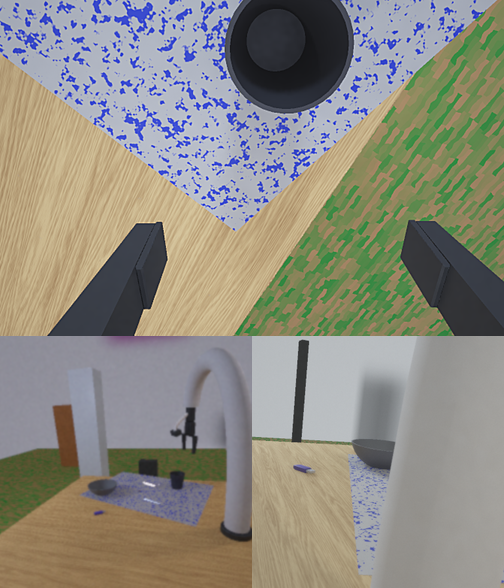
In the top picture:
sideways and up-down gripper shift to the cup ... Right: 1.9 centimetres, then up: 4.5 centimetres.
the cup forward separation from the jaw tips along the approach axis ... 18.2 centimetres.
